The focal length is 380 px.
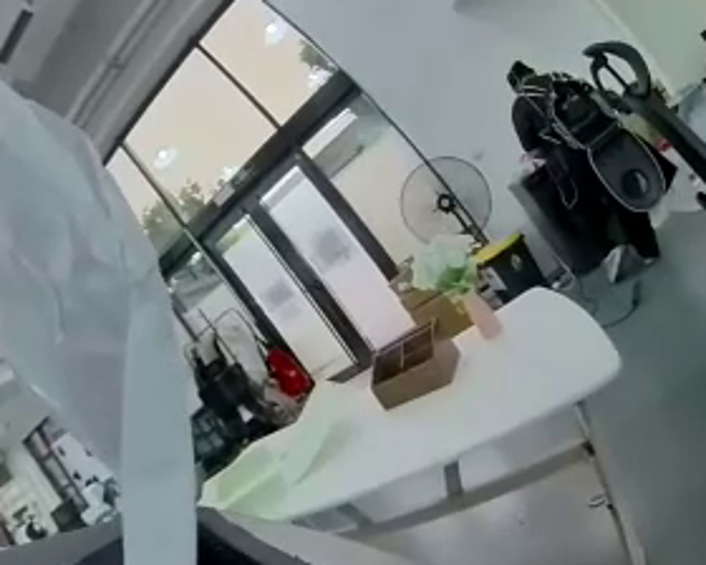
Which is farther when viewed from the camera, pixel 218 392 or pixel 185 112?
pixel 185 112

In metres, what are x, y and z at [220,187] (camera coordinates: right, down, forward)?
(-1.512, -1.173, 4.386)

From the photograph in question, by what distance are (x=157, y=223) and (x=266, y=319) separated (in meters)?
1.98

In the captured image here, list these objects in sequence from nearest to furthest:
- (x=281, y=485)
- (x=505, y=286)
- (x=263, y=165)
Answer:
(x=281, y=485) < (x=505, y=286) < (x=263, y=165)

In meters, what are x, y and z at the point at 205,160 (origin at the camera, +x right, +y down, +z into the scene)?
(-1.715, -1.563, 4.426)

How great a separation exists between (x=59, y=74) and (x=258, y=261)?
3690mm

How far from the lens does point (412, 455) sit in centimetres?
71.1

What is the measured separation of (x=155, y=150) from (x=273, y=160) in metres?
1.74

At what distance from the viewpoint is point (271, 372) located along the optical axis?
13.572 ft

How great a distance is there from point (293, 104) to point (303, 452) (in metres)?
4.11

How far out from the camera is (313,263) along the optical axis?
437.1cm

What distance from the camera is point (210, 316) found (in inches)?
182.53

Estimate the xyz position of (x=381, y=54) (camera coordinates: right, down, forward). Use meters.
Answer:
(0.412, -2.255, 3.779)

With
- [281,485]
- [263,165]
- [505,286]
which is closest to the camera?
[281,485]

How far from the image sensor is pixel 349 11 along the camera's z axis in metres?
3.73

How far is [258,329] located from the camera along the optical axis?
455.7 cm

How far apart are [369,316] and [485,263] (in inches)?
59.11

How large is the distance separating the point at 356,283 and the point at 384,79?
6.926ft

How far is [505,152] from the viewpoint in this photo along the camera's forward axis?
372.3 cm

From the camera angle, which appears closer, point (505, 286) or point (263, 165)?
point (505, 286)

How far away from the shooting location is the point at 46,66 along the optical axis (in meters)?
3.63

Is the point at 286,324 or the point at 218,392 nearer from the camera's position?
the point at 218,392

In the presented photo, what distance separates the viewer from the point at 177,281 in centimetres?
466.9
